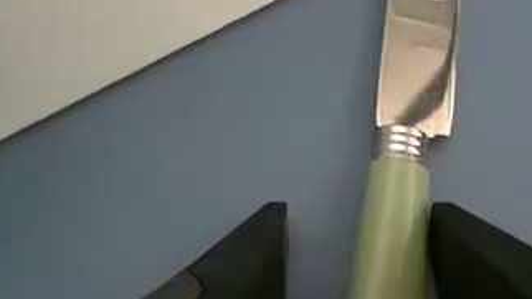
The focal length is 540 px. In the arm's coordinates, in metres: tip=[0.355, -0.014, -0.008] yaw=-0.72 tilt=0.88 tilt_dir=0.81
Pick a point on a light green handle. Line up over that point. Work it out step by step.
Light green handle: pixel (377, 243)
Going straight down, the gripper lands at: (357, 224)
Error right in the picture ≈ 0.003 m
Error up in the picture ≈ -0.007 m
Picture right, in the arm's axes = (cos(yaw), sin(yaw)) = (cos(-0.72), sin(-0.72)) = (0.752, -0.659)
Picture up, in the arm's axes = (-sin(yaw), cos(yaw)) = (0.659, 0.752)
Move = error right × picture right + error up × picture up = 0.003 × (0.752, -0.659) + (-0.007) × (0.659, 0.752) = (-0.002, -0.007) m
Target = tip + move = (0.355, -0.014) + (-0.002, -0.007) = (0.353, -0.021) m
Length of the move = √((-0.002)² + (-0.007)²) = 0.007 m
Already lined up (within 0.02 m)? 0.007 < 0.02, so yes
